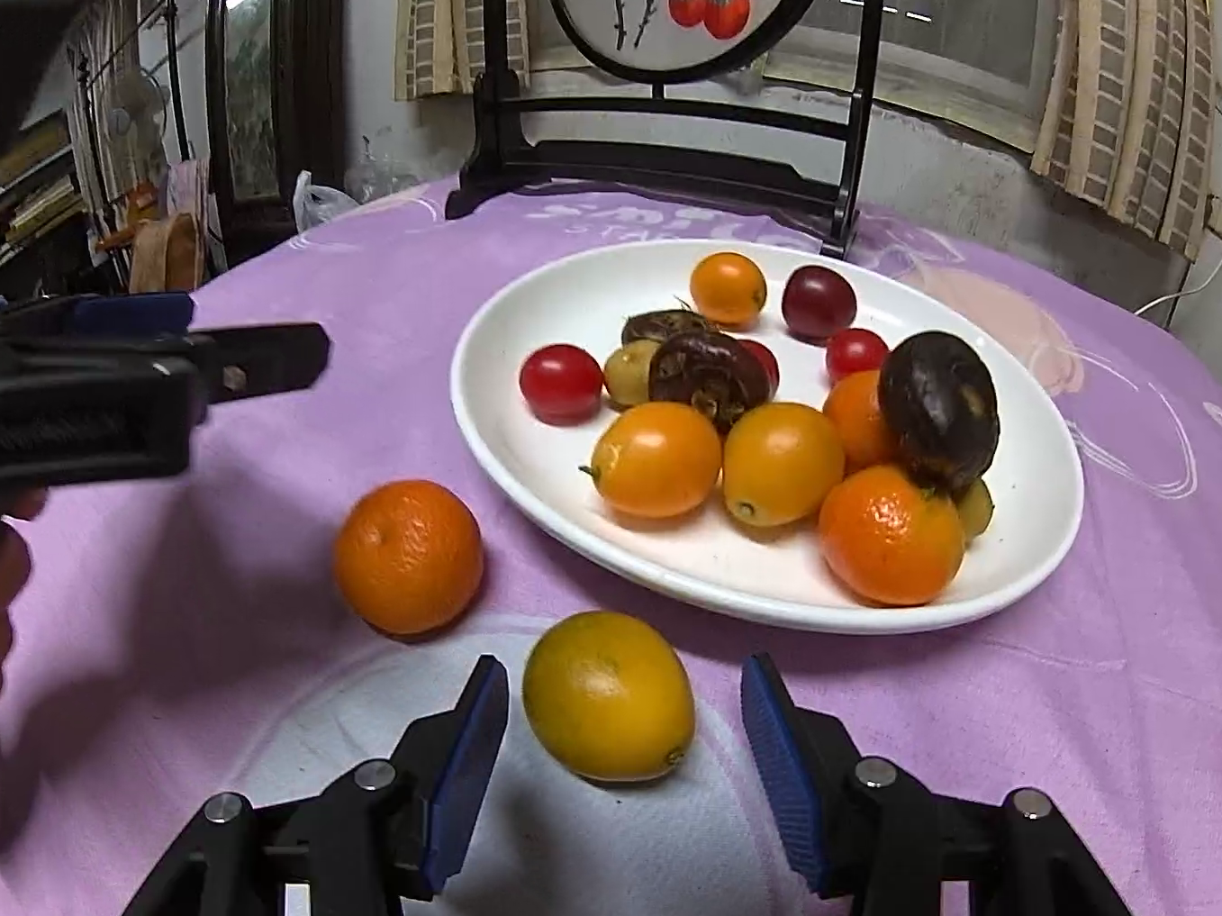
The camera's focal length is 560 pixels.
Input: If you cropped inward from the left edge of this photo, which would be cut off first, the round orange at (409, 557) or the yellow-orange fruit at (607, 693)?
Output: the round orange
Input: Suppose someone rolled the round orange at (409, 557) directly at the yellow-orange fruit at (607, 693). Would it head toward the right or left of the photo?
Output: right
